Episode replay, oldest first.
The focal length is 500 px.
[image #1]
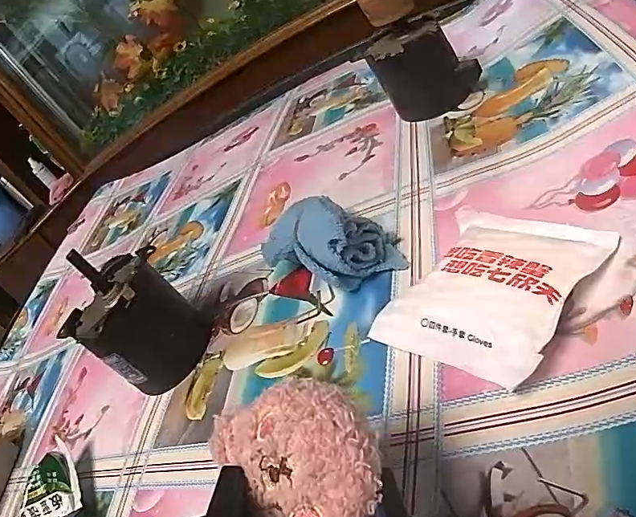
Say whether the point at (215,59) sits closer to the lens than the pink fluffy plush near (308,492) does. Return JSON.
{"answer": false}
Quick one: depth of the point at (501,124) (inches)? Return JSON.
{"answer_in": 10.7}
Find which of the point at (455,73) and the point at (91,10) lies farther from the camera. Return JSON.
{"answer": "point at (91,10)"}
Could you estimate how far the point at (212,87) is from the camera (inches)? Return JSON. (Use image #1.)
{"answer_in": 49.8}
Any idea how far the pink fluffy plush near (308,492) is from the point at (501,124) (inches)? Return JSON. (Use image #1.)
{"answer_in": 9.6}
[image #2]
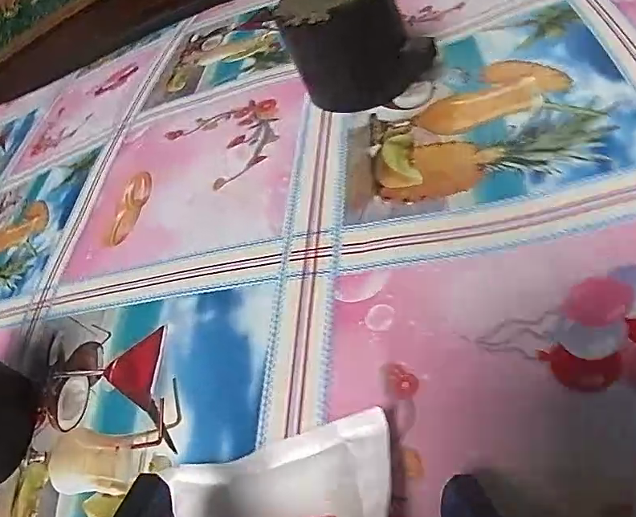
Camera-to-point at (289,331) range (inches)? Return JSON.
{"answer_in": 6.7}
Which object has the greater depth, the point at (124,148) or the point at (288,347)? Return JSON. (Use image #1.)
{"answer": "point at (124,148)"}
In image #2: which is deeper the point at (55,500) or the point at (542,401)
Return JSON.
{"answer": "point at (55,500)"}
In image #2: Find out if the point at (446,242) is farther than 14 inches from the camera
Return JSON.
{"answer": false}
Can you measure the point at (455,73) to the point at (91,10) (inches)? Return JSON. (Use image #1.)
{"answer_in": 50.9}
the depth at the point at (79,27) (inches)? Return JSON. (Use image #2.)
{"answer_in": 41.9}
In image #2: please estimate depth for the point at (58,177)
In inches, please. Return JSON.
{"answer_in": 12.7}
